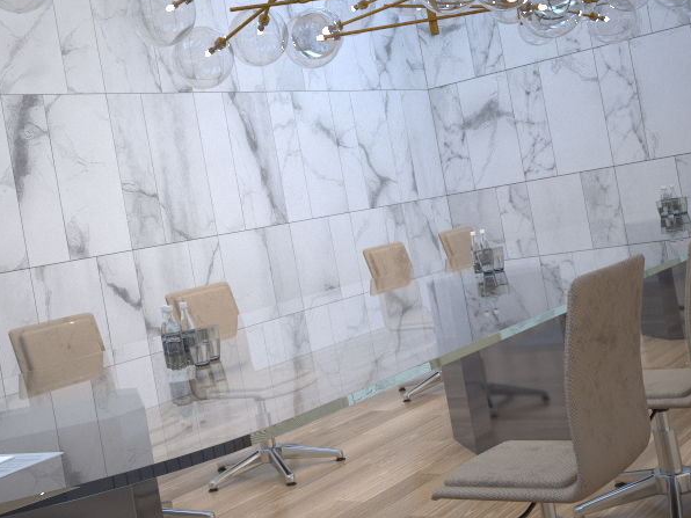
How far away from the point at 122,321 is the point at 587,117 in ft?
18.5

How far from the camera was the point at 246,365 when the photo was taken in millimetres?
3224

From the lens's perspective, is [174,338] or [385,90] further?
[385,90]

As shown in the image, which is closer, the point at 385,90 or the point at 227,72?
the point at 227,72

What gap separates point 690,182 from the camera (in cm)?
1046

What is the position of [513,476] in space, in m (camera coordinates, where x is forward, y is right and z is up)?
(2.90, 0.46, -0.60)

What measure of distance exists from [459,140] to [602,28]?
5731mm

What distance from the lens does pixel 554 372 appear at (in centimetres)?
501

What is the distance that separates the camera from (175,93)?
856cm

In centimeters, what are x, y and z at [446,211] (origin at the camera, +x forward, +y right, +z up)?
(1199, 117, 55)

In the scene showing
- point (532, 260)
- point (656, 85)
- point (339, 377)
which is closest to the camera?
point (339, 377)

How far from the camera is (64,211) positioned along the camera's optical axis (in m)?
7.47

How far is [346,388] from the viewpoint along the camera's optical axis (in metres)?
2.50

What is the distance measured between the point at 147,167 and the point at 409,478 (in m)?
4.25

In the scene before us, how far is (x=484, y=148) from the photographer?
38.3 feet

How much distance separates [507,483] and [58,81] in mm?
5685

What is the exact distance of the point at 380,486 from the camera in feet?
15.6

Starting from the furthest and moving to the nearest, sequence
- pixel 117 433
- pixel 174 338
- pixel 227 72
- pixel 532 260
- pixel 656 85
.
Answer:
pixel 656 85, pixel 532 260, pixel 227 72, pixel 174 338, pixel 117 433

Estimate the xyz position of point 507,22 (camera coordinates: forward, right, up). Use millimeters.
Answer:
(5321, 833, 1222)

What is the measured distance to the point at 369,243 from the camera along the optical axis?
34.9 feet

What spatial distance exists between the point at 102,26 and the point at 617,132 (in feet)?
18.2

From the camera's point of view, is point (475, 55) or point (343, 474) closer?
point (343, 474)

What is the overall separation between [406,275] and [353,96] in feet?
16.5
